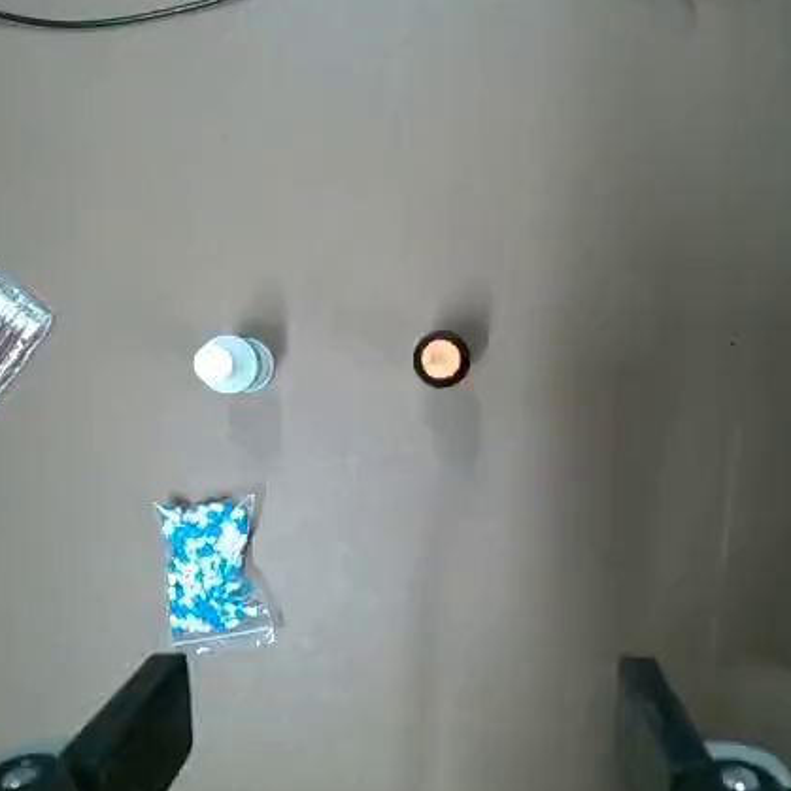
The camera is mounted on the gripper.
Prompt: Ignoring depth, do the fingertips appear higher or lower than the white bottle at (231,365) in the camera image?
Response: In the camera image, the fingertips appear lower than the white bottle at (231,365).

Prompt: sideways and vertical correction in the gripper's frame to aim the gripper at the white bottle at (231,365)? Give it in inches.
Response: To line the gripper up with the white bottle at (231,365) in its own frame, it should move 6.3 inches to the left and 2.0 inches up.

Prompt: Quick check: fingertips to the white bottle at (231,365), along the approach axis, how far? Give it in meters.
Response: The along-axis distance from the fingertips to the white bottle at (231,365) works out to 0.400 meters.

